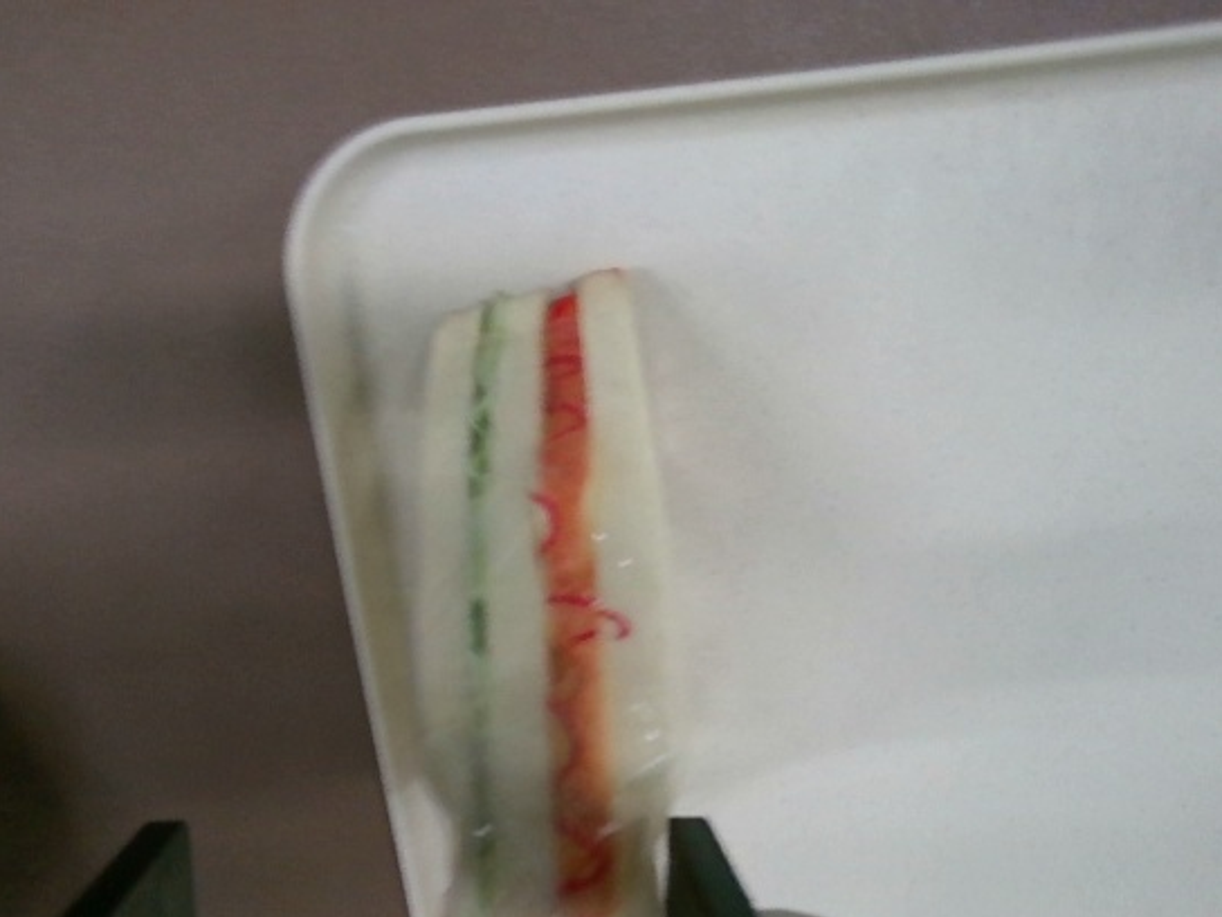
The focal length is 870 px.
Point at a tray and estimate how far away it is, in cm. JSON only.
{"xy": [944, 291], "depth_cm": 20.4}
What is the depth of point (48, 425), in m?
0.238
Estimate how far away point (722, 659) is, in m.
0.244
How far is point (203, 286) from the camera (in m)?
0.220
